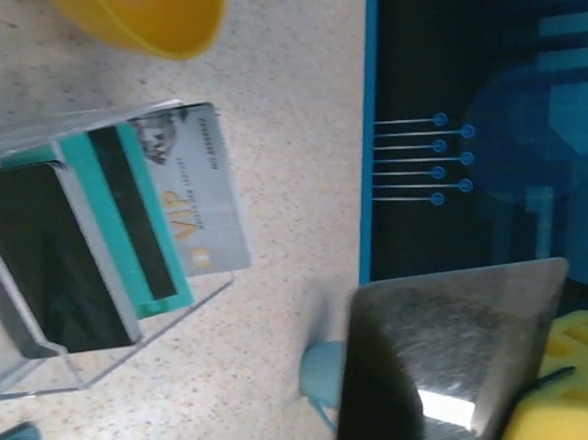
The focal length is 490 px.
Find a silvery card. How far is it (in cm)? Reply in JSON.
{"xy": [452, 330], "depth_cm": 8.5}
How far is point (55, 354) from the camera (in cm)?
24.7
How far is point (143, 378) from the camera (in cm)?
30.7
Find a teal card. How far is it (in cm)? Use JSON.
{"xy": [105, 198], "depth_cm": 21.5}
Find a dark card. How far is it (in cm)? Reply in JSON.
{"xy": [46, 261], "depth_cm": 20.1}
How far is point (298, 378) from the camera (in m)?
0.51
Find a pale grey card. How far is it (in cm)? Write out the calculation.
Location: (209, 168)
Endpoints: (171, 109), (212, 272)
Size in pixels = √((212 − 171)² + (272 − 109)²) = 168 px
True size ≈ 8.7 cm
Distance = focal length × true size / size in pixels = 490 × 8.7 / 168 = 25.4 cm
